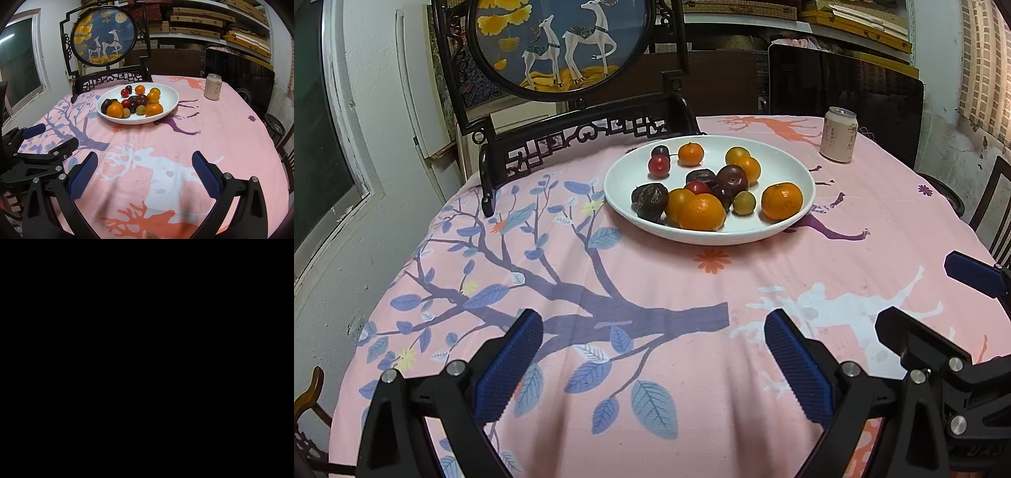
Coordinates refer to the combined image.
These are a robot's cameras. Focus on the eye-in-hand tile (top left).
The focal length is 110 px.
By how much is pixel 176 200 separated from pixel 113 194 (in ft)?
0.325

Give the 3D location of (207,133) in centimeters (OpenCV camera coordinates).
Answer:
(14.6, 3.3, 23.8)

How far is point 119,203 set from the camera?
0.446 feet

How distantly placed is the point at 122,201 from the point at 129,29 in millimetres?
570

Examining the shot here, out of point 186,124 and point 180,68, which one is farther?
point 180,68

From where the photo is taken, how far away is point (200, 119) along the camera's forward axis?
280mm

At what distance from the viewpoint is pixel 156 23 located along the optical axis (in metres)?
0.814

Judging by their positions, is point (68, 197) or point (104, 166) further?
point (104, 166)

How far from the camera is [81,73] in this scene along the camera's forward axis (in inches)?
50.61

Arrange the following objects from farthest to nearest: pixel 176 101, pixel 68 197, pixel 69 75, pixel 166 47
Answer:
1. pixel 166 47
2. pixel 69 75
3. pixel 176 101
4. pixel 68 197

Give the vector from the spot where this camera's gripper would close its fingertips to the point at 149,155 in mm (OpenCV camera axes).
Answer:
(5, 31, 82)

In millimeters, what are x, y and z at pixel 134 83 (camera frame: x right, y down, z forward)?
(-45, -145, 441)

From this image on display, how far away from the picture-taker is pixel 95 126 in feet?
0.948

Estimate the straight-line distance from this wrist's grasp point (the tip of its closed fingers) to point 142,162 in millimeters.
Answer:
82

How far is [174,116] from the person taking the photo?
0.982 ft

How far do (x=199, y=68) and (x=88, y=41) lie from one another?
1006 mm

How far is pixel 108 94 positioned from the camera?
1.293 feet

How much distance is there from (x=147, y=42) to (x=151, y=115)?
0.362 meters

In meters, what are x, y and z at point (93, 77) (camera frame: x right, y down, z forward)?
(-0.246, -0.198, 0.470)

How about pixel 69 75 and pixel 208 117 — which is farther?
pixel 69 75

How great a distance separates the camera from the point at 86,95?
0.465 m

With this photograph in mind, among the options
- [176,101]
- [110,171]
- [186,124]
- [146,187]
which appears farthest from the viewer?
[176,101]

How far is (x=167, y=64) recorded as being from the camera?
104.7cm

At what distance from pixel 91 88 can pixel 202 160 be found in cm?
55.3

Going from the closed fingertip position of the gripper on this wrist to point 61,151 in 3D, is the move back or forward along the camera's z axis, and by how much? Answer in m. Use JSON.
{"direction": "back", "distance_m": 0.028}

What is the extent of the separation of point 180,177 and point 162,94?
291mm

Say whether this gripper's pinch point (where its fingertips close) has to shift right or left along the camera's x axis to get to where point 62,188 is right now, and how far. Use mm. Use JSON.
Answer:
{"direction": "left", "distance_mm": 57}
